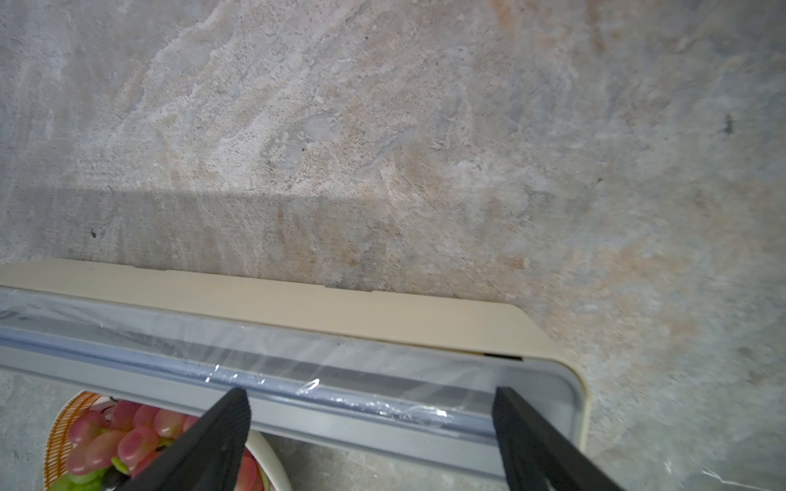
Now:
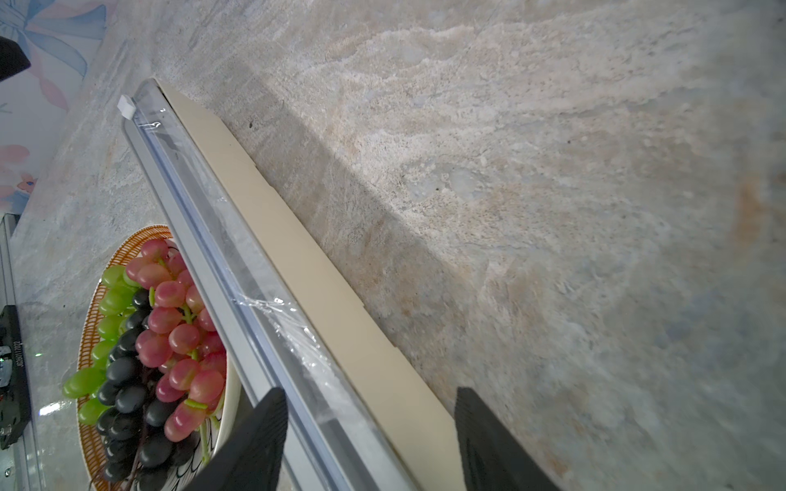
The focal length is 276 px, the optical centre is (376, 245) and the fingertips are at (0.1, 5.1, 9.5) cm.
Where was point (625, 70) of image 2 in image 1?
out of view
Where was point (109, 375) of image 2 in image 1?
out of view
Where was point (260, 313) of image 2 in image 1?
[238, 361]
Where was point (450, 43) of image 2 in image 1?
[222, 24]
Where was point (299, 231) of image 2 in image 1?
[220, 280]
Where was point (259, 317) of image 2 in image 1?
[239, 366]
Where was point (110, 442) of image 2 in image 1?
out of view
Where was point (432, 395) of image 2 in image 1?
[417, 295]
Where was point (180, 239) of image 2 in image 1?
[105, 386]
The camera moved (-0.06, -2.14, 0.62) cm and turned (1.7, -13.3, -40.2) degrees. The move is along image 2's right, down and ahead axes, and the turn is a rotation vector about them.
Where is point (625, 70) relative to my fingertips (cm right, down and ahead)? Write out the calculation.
Match in image 1: out of view, so can't triangulate
Depth ≈ 13.6 cm
Right of the camera ≈ 12.4 cm
Down from the camera ≈ -8.1 cm
From the fingertips = (right, down, depth) − fingertips = (12.4, -8.1, 13.6) − (0.1, 5.1, 9.5) = (12.3, -13.2, 4.1) cm
Would closing now pinch that exact spot? no
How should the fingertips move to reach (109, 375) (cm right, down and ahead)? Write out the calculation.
Match in image 1: out of view, so can't triangulate
Depth ≈ 19.8 cm
Right of the camera ≈ -19.2 cm
Down from the camera ≈ 8.8 cm
From the fingertips = (right, down, depth) − fingertips = (-19.2, 8.8, 19.8) − (0.1, 5.1, 9.5) = (-19.3, 3.7, 10.3) cm
Would closing now pinch that exact spot? no
